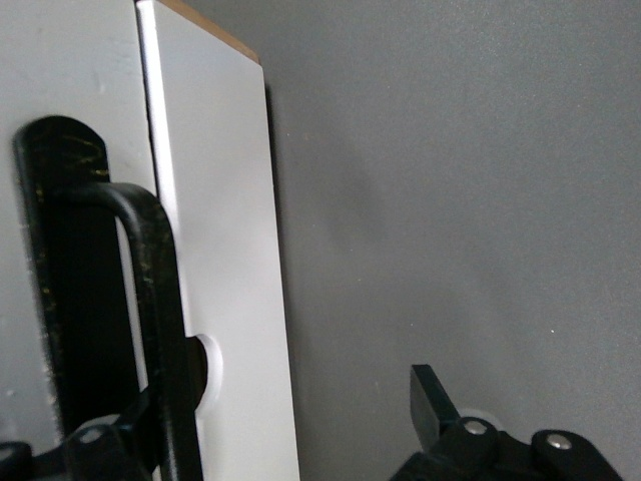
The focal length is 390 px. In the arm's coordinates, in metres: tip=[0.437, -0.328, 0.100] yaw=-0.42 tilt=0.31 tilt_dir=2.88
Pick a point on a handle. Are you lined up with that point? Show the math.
Handle: pixel (150, 331)
Where the gripper would land: (356, 313)
Error right in the picture ≈ -0.028 m
Error up in the picture ≈ 0.042 m (measured in the arm's xy plane; from this camera angle, the point appears below the landing spot)
Picture right, in the arm's axes = (cos(yaw), sin(yaw)) = (cos(-0.42), sin(-0.42)) = (0.913, -0.408)
Picture up, in the arm's axes = (-sin(yaw), cos(yaw)) = (0.408, 0.913)
Move = error right * picture right + error up * picture up = -0.028 * (0.913, -0.408) + 0.042 * (0.408, 0.913) = (-0.008, 0.050) m
New position = tip + move = (0.437, -0.328) + (-0.008, 0.050) = (0.429, -0.278) m
Distance to move = sqrt((-0.008)^2 + 0.050^2) = 0.051 m
Lined up (within 0.02 m)? 0.051 >= 0.02, so no
